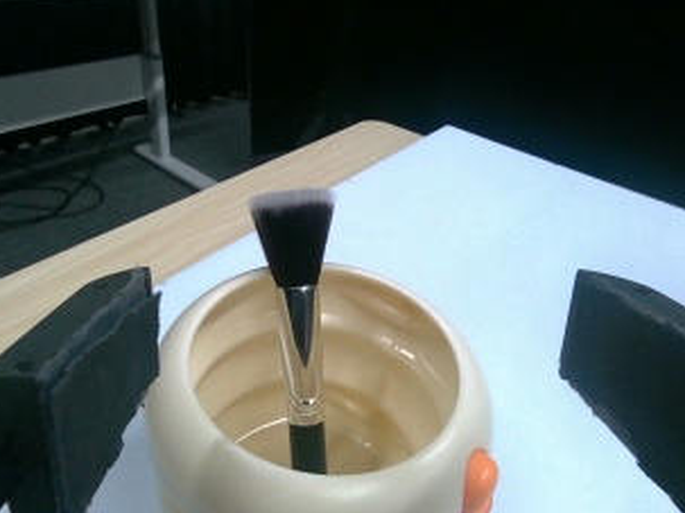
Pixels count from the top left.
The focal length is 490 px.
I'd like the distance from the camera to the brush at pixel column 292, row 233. 0.155 m
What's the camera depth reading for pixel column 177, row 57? 2.036 m
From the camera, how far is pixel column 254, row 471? 0.114 m
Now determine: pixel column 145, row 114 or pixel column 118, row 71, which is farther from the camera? pixel column 145, row 114
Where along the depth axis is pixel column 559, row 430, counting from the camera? 0.253 m
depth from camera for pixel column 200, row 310 0.151 m
